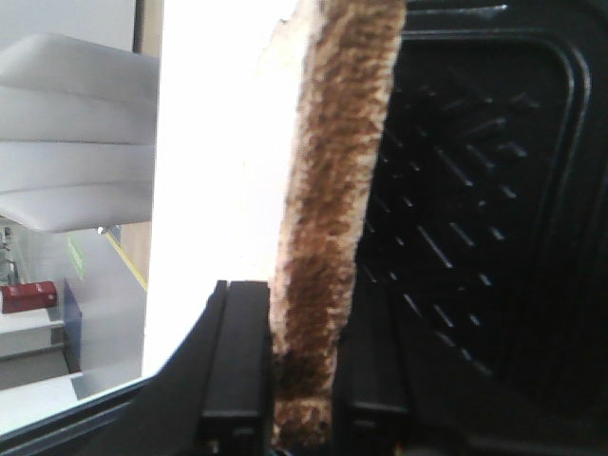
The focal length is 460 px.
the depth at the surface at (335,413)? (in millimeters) The surface at (335,413) sits about 88 millimeters away.
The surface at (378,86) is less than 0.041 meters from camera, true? No.
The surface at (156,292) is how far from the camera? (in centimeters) Close to 51.6 centimeters.
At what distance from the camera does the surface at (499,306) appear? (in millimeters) The camera is 129 millimeters from the surface at (499,306).
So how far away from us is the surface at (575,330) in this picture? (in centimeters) Somewhere near 11.3 centimeters.
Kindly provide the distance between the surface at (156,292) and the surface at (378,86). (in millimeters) Around 483 millimeters.
